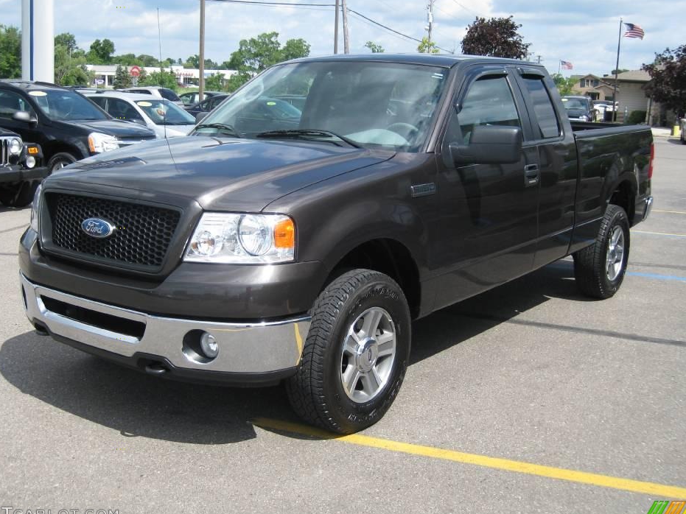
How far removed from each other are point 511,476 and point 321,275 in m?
1.27

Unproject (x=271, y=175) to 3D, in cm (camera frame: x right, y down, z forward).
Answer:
(-34, -39, 378)

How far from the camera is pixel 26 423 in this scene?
395 centimetres

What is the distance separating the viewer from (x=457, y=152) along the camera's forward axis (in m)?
4.53

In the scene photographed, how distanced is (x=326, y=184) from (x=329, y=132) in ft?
3.09

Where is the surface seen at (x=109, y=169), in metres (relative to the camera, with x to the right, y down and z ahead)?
(-1.19, -0.44, 3.99)

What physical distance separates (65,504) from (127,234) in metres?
1.20

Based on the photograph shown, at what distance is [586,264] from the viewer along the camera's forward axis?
665 centimetres

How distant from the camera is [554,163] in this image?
5.59 meters

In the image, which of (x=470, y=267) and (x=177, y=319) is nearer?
(x=177, y=319)

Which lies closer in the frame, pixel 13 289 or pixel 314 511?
pixel 314 511

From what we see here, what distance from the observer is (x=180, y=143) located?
4.67m

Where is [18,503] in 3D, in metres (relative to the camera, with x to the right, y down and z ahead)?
(-1.32, 1.01, 3.21)

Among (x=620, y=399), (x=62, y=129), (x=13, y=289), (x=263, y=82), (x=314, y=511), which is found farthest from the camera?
(x=62, y=129)

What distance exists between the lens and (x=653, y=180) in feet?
60.3

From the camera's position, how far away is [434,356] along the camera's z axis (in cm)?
526

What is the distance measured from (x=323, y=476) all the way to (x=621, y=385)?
86.8 inches

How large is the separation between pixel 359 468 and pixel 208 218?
4.41 feet

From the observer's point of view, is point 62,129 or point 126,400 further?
point 62,129

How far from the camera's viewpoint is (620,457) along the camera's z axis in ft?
12.5

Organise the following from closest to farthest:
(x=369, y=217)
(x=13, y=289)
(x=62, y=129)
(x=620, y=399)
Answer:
(x=369, y=217), (x=620, y=399), (x=13, y=289), (x=62, y=129)

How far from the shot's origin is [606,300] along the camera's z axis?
6.95 meters

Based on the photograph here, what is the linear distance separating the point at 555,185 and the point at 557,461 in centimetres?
243
